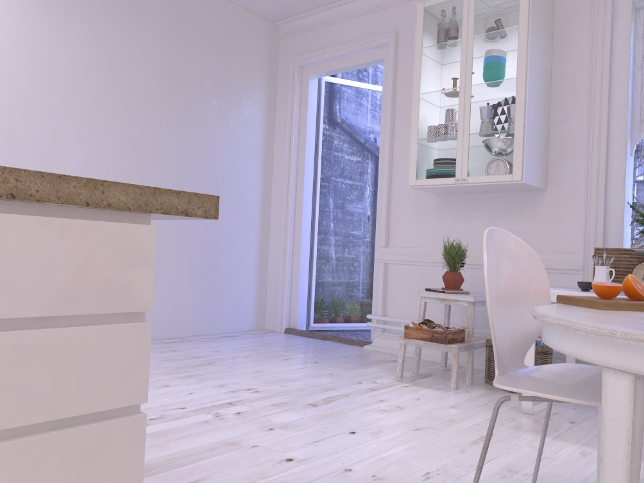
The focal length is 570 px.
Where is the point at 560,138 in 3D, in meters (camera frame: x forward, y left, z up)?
(3.71, -1.55, 0.67)

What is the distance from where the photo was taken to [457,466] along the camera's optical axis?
2051mm

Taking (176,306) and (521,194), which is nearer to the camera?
(521,194)

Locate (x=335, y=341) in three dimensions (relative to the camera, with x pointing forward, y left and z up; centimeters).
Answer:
(482, -11, -85)

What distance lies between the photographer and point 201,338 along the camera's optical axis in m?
4.69

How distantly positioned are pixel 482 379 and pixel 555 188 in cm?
133

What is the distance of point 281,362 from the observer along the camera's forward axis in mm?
3821

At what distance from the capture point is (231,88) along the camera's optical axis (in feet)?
16.6

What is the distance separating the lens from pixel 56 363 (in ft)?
2.78

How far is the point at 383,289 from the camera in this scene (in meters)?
4.50

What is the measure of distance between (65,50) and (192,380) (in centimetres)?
246

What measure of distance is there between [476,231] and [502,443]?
1.98 m

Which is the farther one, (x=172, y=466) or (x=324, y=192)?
(x=324, y=192)

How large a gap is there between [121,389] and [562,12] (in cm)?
381

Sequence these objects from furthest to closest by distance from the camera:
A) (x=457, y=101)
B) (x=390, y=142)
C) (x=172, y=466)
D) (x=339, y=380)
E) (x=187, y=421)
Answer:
(x=390, y=142) > (x=457, y=101) > (x=339, y=380) > (x=187, y=421) > (x=172, y=466)

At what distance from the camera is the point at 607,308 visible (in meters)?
1.52

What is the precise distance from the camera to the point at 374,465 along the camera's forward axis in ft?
6.64

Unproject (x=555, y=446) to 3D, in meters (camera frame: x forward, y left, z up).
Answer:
(2.34, -0.96, -0.84)

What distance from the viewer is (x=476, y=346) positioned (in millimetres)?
3475

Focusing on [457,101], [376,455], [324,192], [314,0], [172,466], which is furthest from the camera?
[324,192]

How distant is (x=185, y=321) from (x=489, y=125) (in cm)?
284

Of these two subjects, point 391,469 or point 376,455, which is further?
point 376,455

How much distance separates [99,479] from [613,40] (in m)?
3.80
